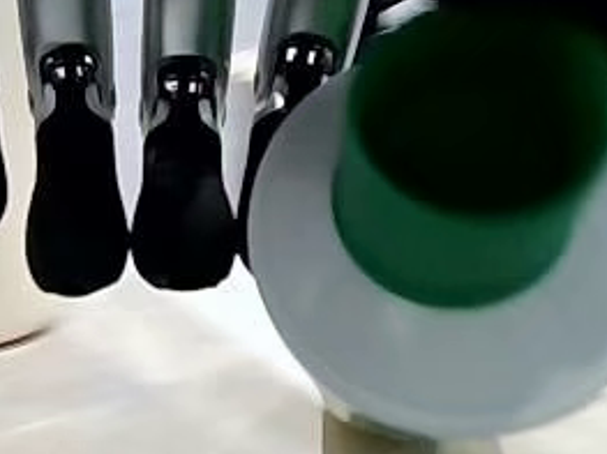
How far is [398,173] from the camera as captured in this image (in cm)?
10.3

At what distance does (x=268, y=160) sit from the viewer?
119 millimetres

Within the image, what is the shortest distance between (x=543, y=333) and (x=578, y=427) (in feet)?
0.315

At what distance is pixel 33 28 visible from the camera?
4.49 inches

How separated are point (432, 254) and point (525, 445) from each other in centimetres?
10.0

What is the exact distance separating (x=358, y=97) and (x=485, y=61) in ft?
0.058

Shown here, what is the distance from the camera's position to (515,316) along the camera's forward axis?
12.3 cm

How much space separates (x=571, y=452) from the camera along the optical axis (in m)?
0.189

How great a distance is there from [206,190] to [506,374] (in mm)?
56

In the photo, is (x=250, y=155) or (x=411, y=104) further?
(x=250, y=155)

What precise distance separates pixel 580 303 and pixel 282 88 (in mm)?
57

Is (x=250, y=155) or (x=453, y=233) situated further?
(x=250, y=155)

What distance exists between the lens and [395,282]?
0.387ft

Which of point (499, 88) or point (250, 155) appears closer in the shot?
point (499, 88)

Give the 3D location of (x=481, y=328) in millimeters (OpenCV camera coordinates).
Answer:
(27, 16, 123)

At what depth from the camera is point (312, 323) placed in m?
0.121

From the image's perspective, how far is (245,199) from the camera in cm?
11.7

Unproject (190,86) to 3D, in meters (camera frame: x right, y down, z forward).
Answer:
(-0.019, -0.024, 0.118)

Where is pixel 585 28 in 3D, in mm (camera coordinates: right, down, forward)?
(31, -23, 87)

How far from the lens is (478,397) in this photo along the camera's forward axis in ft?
0.410

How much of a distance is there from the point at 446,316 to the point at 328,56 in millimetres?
46
